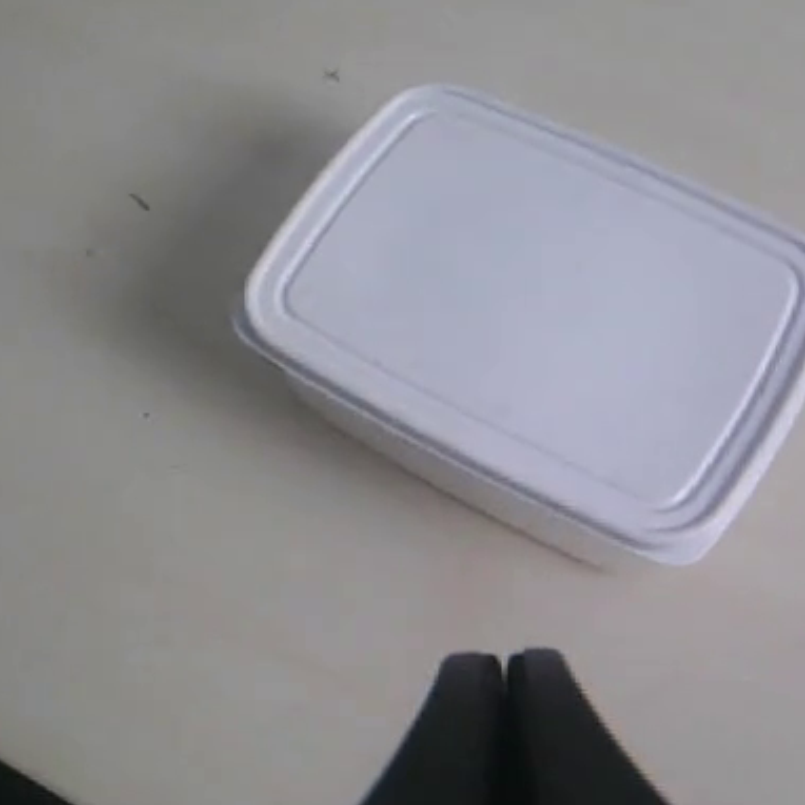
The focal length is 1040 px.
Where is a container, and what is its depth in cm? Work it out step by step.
Location: (578, 338)
Endpoints: (302, 202), (780, 442)
Size in the image = √((780 - 302)² + (442 - 202)²) = 535 px
Actual size ≈ 19.0 cm
Distance = focal length · actual size / size in the image = 1040 · 19.0 / 535 = 36.9 cm
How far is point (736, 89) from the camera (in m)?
0.475
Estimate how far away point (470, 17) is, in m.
0.498
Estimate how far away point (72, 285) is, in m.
0.443
